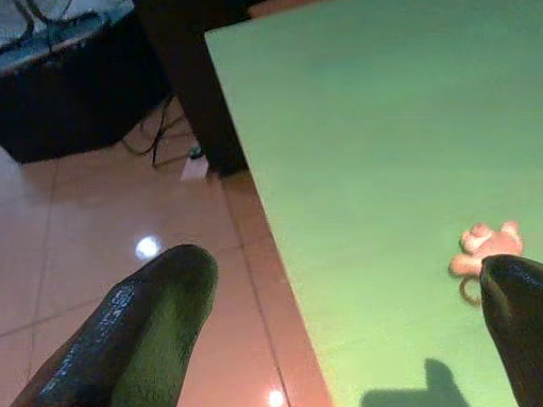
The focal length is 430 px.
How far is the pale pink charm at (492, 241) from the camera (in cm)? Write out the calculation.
True size ≈ 4.8 cm
Endpoints: (450, 262), (517, 230)
Size in pixels = √((517 - 450)² + (262 - 230)²) = 74 px
Distance = focal length · true size / size in pixels = 430 · 4.8 / 74 = 27.9 cm
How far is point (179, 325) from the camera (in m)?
0.081
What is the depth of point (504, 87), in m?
0.404
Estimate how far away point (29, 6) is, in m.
1.126
